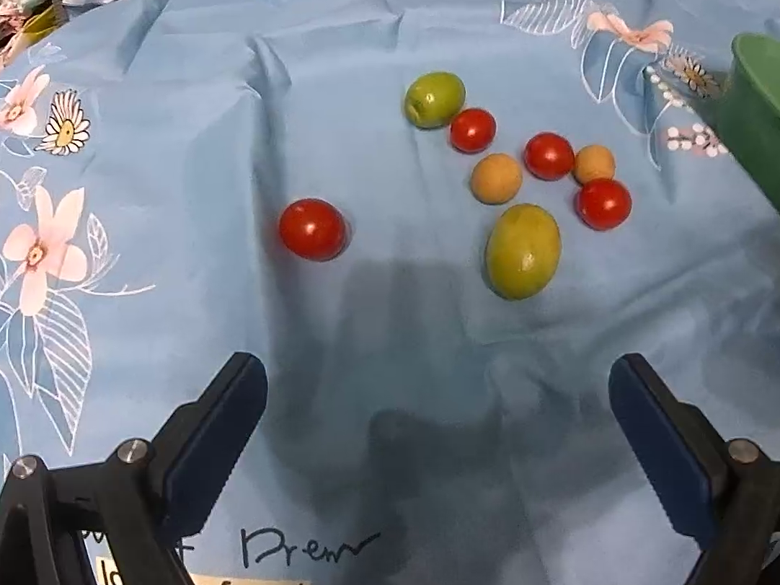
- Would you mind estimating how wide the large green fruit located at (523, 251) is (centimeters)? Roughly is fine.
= 3
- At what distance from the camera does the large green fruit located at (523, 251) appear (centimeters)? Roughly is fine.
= 19
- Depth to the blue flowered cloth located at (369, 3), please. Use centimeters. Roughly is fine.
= 31
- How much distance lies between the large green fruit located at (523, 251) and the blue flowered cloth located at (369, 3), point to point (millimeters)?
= 240
